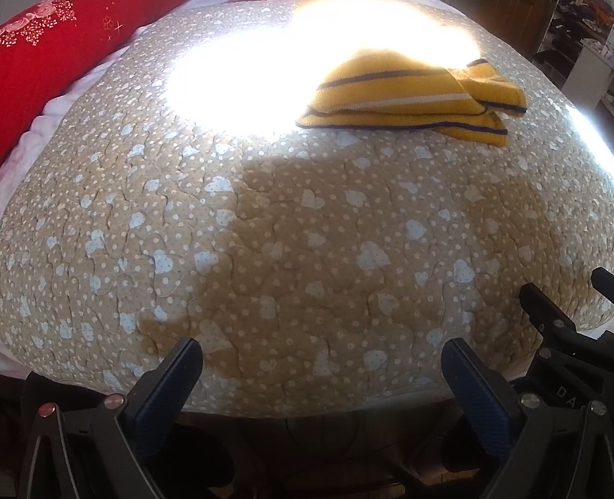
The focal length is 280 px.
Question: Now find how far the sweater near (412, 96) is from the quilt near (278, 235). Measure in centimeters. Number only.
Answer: 13.1

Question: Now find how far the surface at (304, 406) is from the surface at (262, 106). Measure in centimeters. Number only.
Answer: 22.5

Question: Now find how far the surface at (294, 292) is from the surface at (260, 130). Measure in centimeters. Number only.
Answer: 13.1

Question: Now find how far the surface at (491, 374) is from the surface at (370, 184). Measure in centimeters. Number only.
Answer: 13.0

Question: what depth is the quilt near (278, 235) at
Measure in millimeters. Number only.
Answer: 154

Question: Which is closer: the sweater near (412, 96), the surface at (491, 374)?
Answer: surface at (491, 374)

